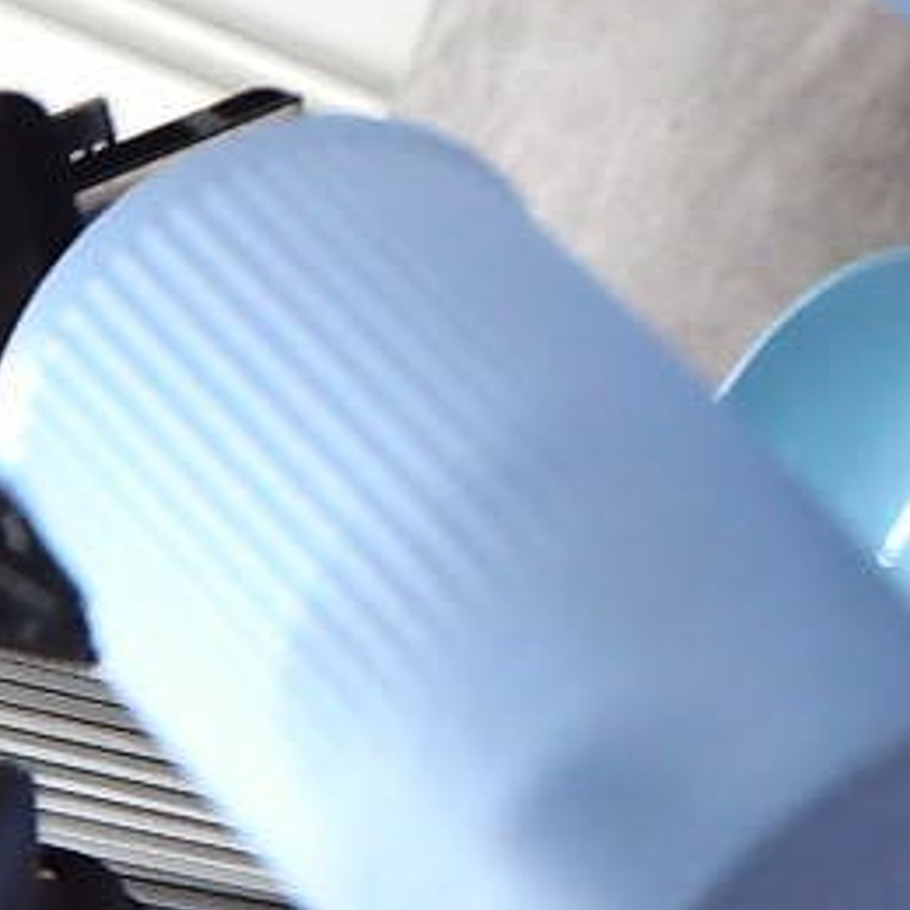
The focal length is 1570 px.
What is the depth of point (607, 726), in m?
0.140
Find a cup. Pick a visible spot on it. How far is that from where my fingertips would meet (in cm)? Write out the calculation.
Where the fingertips would meet: pixel (534, 807), depth ~ 12.3 cm
Cup: pixel (463, 649), depth ~ 14.5 cm
Forward = object depth - fingertip depth = 14.5 - 12.3 = 2.2 cm
Right of the fingertips ~ -0.6 cm
Down from the fingertips ~ -0.9 cm
Straight-line distance = sqrt(forward**2 + right**2 + down**2) = sqrt(2.2**2 + (-0.6)**2 + (-0.9)**2) = 2.5 cm
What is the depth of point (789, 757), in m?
0.139
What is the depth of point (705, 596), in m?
0.147
